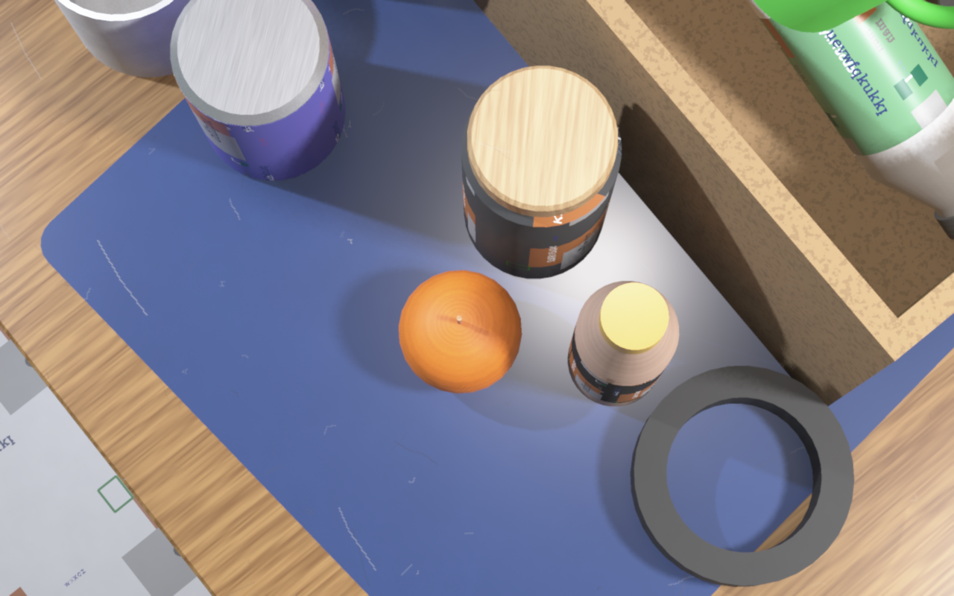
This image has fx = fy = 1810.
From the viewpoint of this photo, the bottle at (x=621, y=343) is 0.793 m away.
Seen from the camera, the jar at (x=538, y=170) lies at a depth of 0.791 m.
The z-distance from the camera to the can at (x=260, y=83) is 0.834 m.
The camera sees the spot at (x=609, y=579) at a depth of 0.900 m.
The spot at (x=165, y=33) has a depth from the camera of 0.894 m.
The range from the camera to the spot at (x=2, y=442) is 1.763 m.
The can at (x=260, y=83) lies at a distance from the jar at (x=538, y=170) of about 0.141 m.
